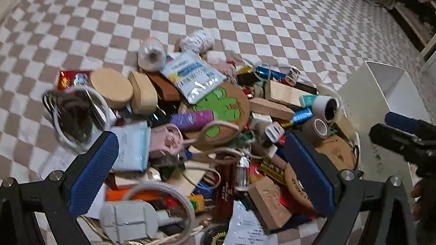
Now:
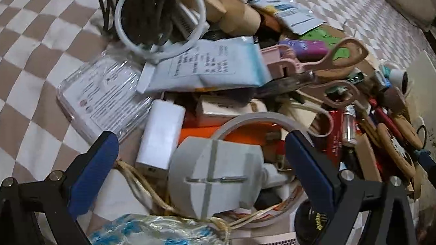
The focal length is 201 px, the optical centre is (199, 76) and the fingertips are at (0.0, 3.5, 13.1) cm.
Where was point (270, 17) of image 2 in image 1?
[172, 87]
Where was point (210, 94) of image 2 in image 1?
[118, 173]
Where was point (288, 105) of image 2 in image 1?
[180, 168]
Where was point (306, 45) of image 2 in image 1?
[193, 118]
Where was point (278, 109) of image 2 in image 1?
[172, 172]
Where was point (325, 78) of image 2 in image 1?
[209, 145]
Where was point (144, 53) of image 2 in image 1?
[78, 146]
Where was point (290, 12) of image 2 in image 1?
[191, 77]
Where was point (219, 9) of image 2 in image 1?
[122, 100]
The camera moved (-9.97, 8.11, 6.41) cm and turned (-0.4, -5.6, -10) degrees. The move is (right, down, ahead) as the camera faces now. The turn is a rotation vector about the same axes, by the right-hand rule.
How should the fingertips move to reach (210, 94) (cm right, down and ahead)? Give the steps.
In image 1: (118, 173)
Lens distortion: too large to triangulate
Estimated depth ≈ 15.0 cm
Right of the camera = (x - centre x) · depth / focal length = (210 - 199) · 15.0 / 201 = 0.8 cm
Down from the camera = (y - centre y) · depth / focal length = (94 - 76) · 15.0 / 201 = 1.3 cm
Offset = (right, down, depth) - fingertips = (0.8, 1.3, 15.0) - (0.0, 3.5, 13.1) = (0.8, -2.2, 1.9) cm
Would the fingertips close on that exact spot? no
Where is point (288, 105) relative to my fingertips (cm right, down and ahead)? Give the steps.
In image 1: (180, 168)
Lens distortion: too large to triangulate
Estimated depth ≈ 16.3 cm
Right of the camera ≈ 7.8 cm
Down from the camera ≈ 2.6 cm
Offset = (right, down, depth) - fingertips = (7.8, 2.6, 16.3) - (0.0, 3.5, 13.1) = (7.8, -0.9, 3.2) cm
Would the fingertips close on that exact spot? no
